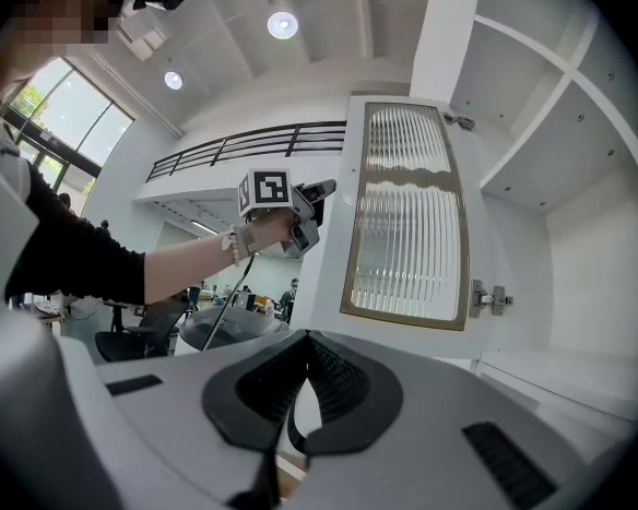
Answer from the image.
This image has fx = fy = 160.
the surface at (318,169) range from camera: 169.4 cm
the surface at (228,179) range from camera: 203.2 cm
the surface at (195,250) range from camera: 20.8 cm
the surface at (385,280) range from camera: 25.7 cm
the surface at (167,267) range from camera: 18.3 cm
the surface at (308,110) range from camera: 228.3 cm
